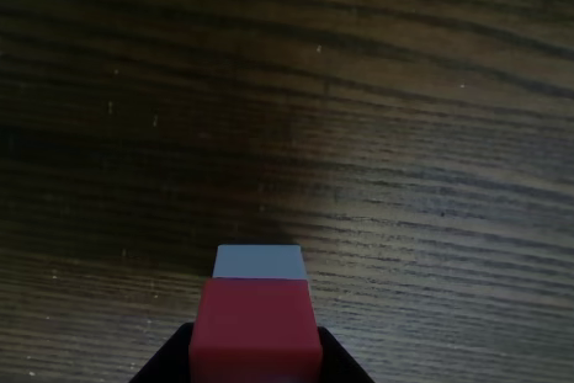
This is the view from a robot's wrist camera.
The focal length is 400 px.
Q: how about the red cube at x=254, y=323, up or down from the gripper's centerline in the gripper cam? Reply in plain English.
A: Up in the wrist-cam view.
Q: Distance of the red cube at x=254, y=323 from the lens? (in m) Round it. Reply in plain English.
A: 0.09 metres from the camera.
